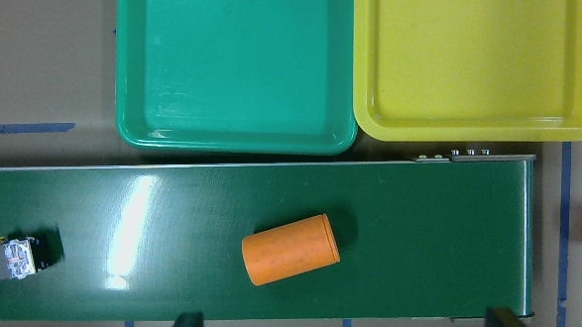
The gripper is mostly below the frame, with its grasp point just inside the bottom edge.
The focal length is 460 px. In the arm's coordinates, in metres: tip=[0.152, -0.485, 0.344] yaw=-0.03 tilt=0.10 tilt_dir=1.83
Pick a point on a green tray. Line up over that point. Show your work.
Green tray: at (236, 6)
Where the gripper would land: (330, 217)
Gap right in the image ≈ -0.097 m
Gap up in the image ≈ 0.222 m
Image right, in the arm's axes = (cos(yaw), sin(yaw)) = (cos(-0.03), sin(-0.03)) = (1.000, -0.030)
Image up, in the arm's axes = (-sin(yaw), cos(yaw)) = (0.030, 1.000)
Move = gap right * image right + gap up * image up = -0.097 * (1.000, -0.030) + 0.222 * (0.030, 1.000) = (-0.090, 0.225) m
Target = tip + move = (0.152, -0.485) + (-0.090, 0.225) = (0.062, -0.260) m
Length of the move = sqrt((-0.090)^2 + 0.225^2) = 0.242 m
Lined up to begin with (within 0.02 m)? 0.242 >= 0.02, so no
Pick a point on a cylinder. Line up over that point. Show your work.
Cylinder: at (297, 248)
Where the gripper would land: (330, 217)
Gap right in the image ≈ -0.030 m
Gap up in the image ≈ -0.026 m
Image right, in the arm's axes = (cos(yaw), sin(yaw)) = (cos(-0.03), sin(-0.03)) = (1.000, -0.030)
Image up, in the arm's axes = (-sin(yaw), cos(yaw)) = (0.030, 1.000)
Move = gap right * image right + gap up * image up = -0.030 * (1.000, -0.030) + (-0.026) * (0.030, 1.000) = (-0.031, -0.025) m
Target = tip + move = (0.152, -0.485) + (-0.031, -0.025) = (0.121, -0.510) m
Length of the move = sqrt((-0.031)^2 + (-0.025)^2) = 0.040 m
Lined up to begin with (within 0.02 m)? 0.040 >= 0.02, so no
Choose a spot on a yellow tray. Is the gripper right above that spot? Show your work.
Yellow tray: at (485, 31)
Where the gripper would land: (330, 217)
Gap right in the image ≈ 0.172 m
Gap up in the image ≈ 0.189 m
Image right, in the arm's axes = (cos(yaw), sin(yaw)) = (cos(-0.03), sin(-0.03)) = (1.000, -0.030)
Image up, in the arm's axes = (-sin(yaw), cos(yaw)) = (0.030, 1.000)
Move = gap right * image right + gap up * image up = 0.172 * (1.000, -0.030) + 0.189 * (0.030, 1.000) = (0.178, 0.184) m
Target = tip + move = (0.152, -0.485) + (0.178, 0.184) = (0.330, -0.301) m
Length of the move = sqrt(0.178^2 + 0.184^2) = 0.256 m
Lined up (within 0.02 m)? 0.256 >= 0.02, so no
